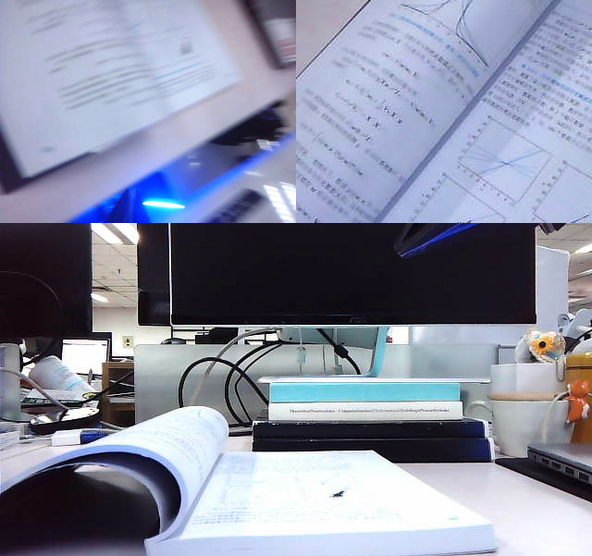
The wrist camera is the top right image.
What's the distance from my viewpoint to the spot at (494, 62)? 325 millimeters
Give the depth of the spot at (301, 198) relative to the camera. 294 millimeters
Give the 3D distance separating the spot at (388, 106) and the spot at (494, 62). 74 millimeters
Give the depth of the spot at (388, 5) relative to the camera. 351 millimeters
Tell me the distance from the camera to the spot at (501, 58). 330 millimeters
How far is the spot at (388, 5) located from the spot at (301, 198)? 138 millimeters
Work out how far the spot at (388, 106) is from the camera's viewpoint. 300 millimeters
